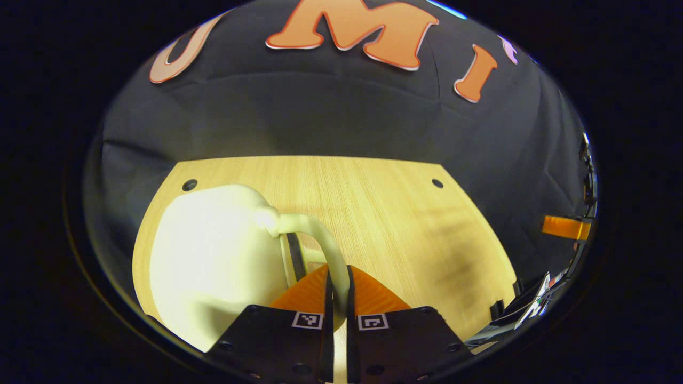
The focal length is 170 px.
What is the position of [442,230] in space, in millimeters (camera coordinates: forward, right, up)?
(385, 267, -105)

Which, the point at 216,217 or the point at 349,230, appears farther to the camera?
the point at 349,230

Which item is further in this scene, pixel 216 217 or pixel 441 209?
pixel 441 209

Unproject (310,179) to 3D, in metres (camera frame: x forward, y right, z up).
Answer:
(0.513, -0.093, 0.054)

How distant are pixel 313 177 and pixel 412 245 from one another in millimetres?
356

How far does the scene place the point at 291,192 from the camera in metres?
0.479

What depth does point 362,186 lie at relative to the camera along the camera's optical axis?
1.632 ft

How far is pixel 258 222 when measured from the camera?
14.5 centimetres

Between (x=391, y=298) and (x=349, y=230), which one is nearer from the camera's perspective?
(x=391, y=298)

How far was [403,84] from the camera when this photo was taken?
337 millimetres

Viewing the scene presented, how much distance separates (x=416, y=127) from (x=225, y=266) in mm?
569

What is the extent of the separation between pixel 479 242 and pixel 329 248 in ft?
1.519

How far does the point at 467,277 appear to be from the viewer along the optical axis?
28.7 centimetres

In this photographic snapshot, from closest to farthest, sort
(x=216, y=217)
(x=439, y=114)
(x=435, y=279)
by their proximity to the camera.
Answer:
1. (x=216, y=217)
2. (x=435, y=279)
3. (x=439, y=114)

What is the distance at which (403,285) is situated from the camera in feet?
0.983

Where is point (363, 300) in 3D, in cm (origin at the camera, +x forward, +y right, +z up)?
(8.9, 1.4, -7.6)

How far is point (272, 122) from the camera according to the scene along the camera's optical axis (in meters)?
0.389

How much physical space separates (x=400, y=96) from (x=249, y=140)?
0.448 m

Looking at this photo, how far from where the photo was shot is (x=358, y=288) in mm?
105

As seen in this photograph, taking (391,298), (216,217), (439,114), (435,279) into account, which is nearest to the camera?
(391,298)

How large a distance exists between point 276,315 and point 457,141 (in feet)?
2.377

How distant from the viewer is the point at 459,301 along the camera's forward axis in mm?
246

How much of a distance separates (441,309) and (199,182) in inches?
30.42
